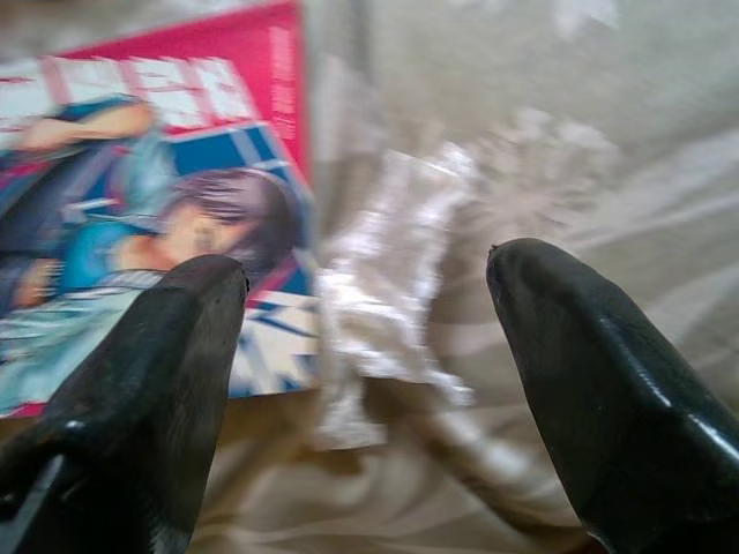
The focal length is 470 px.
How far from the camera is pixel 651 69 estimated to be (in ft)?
0.541

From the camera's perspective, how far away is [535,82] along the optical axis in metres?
0.171

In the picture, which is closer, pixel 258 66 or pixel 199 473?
pixel 199 473

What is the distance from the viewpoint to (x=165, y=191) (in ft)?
0.551

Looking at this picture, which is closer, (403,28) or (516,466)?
(516,466)

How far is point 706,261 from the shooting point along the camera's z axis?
150 millimetres

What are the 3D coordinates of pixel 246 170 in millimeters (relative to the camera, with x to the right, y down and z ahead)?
(-43, -37, 165)

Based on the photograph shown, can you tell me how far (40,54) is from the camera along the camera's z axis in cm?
20.3

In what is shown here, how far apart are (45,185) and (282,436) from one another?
0.133 m

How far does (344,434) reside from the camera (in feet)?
0.471

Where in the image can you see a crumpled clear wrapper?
(398,271)

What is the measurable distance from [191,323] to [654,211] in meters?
0.153

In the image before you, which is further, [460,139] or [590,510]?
[460,139]

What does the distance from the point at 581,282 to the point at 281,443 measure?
0.371 ft

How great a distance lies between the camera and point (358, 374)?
144 millimetres

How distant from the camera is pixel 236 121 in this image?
0.172 metres

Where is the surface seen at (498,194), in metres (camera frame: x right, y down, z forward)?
(0.046, -0.028, 0.164)

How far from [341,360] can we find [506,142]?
9.7 cm
